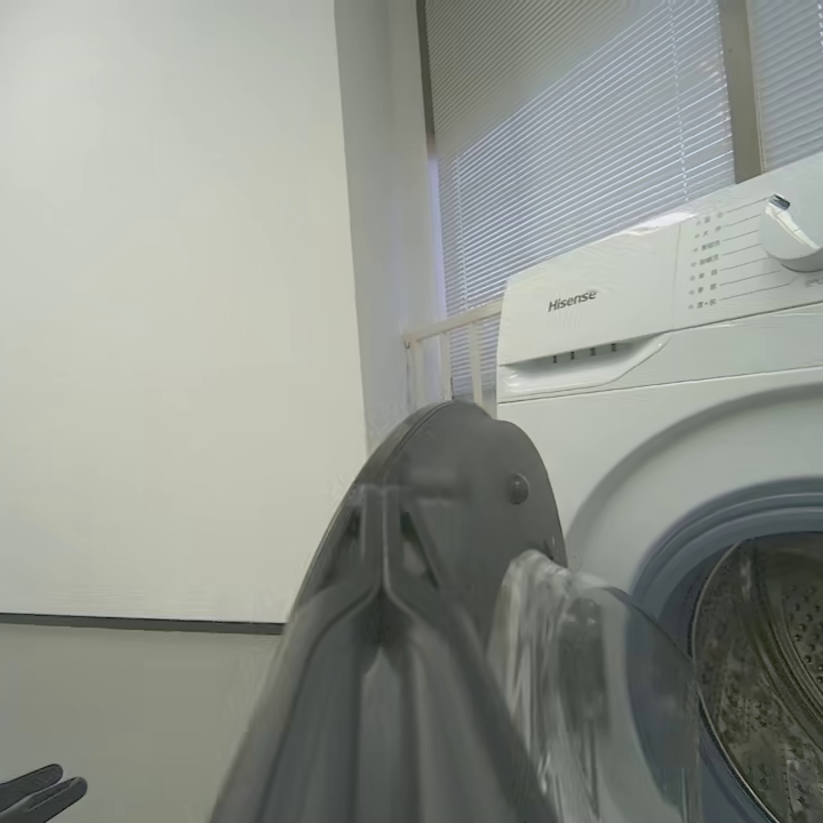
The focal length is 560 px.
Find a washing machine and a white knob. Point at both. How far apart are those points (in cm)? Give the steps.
Washing machine: at (798, 367), depth: about 31.9 cm
White knob: at (817, 209), depth: about 30.0 cm
Gap across the image: about 8.6 cm
Depth gap = 31.9 - 30.0 = 1.9 cm
Distance = sqrt(gap across the image^2 + depth gap^2) = sqrt(8.6^2 + 1.9^2) = 8.8 cm
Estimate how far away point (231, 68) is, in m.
1.578
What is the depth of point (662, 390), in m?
0.394
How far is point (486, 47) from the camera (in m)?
1.567
